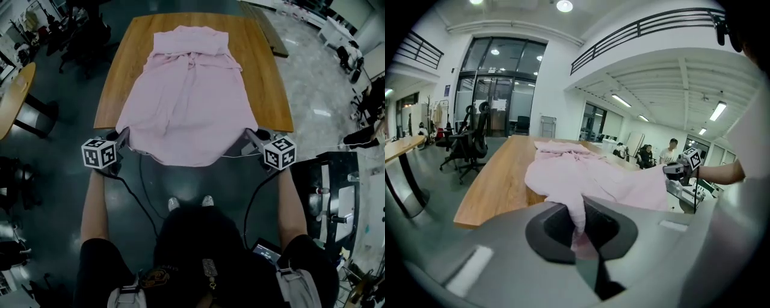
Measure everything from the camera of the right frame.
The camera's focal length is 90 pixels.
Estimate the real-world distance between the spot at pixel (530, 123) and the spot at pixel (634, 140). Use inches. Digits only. 259
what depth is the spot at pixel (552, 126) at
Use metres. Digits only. 3.76
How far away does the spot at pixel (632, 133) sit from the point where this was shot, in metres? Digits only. 6.04
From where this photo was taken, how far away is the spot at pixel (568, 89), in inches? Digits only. 133
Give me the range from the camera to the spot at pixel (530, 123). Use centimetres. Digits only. 336
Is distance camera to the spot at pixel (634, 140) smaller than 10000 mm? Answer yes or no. yes
